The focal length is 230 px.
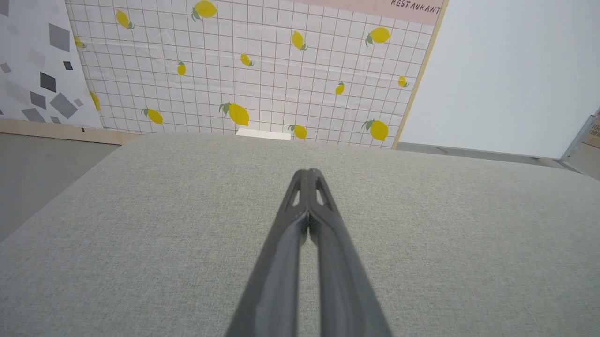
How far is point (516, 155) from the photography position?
128.4 centimetres

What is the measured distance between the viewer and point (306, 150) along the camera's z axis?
429 millimetres

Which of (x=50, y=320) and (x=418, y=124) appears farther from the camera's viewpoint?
(x=418, y=124)

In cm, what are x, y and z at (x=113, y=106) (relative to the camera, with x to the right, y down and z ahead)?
(-75.5, -22.1, 92.2)

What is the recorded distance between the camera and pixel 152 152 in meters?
0.39

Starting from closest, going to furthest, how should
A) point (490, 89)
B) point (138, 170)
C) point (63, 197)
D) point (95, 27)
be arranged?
1. point (63, 197)
2. point (138, 170)
3. point (95, 27)
4. point (490, 89)

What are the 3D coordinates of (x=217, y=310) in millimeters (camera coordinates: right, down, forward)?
(-67, 124, 186)

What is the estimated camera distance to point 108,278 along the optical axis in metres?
0.20

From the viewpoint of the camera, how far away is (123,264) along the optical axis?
0.21 m

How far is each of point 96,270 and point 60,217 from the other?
103 millimetres

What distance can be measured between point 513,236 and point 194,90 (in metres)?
0.99

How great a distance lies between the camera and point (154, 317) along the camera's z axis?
0.18 meters

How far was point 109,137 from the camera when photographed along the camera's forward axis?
3.288ft

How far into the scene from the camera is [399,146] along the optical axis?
122.9cm

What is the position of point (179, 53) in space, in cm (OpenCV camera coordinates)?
(-43.0, -38.6, 82.2)

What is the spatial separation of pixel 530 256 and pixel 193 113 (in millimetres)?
1032

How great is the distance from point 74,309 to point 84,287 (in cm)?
1.8

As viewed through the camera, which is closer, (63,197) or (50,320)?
(50,320)

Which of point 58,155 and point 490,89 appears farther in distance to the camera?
point 490,89

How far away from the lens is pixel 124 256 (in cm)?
21.7

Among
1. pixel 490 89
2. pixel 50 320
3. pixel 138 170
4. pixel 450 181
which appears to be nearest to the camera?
pixel 50 320

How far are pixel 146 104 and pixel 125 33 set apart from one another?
0.26m

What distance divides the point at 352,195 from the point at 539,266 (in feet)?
0.75
